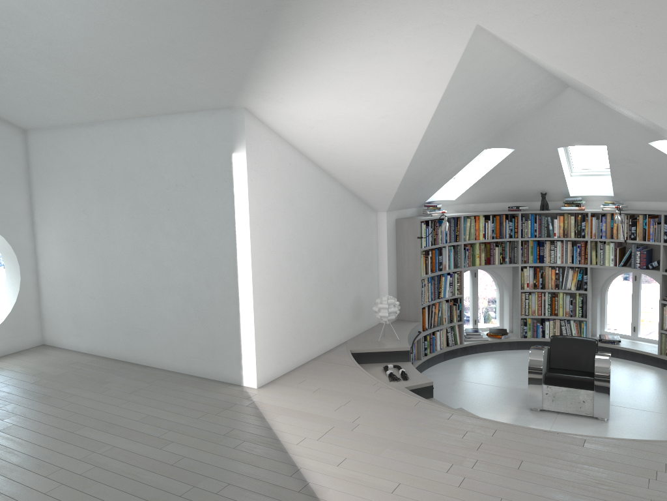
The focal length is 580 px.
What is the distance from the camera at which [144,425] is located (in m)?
4.71

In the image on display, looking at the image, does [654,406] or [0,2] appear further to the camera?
[654,406]

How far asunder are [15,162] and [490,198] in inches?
249

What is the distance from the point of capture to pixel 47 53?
4861mm

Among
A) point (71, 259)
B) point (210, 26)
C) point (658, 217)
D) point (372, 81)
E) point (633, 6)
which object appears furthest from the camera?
point (658, 217)

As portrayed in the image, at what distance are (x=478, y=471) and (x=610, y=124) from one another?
459cm

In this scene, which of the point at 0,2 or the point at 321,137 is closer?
the point at 0,2

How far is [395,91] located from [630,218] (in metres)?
4.97

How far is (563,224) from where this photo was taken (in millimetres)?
8374

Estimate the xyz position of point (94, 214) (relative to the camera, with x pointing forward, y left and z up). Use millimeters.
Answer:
(6406, 2656, 202)

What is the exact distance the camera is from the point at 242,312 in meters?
5.44

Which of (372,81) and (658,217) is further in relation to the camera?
(658,217)

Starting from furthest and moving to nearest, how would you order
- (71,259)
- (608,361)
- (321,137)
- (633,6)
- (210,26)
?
(71,259), (608,361), (321,137), (210,26), (633,6)

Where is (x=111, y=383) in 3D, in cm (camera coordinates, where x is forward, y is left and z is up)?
(570, 220, -149)

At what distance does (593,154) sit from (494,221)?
44.6 ft

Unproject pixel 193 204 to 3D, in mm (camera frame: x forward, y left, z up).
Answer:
(5623, 1367, 279)

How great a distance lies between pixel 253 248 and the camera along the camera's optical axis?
535 centimetres

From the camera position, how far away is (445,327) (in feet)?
26.7

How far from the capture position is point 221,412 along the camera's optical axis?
4.93m

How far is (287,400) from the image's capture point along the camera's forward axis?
5.14 metres

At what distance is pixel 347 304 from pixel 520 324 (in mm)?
3097

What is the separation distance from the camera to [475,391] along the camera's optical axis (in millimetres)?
7013

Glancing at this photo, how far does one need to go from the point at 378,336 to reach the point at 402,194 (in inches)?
68.9
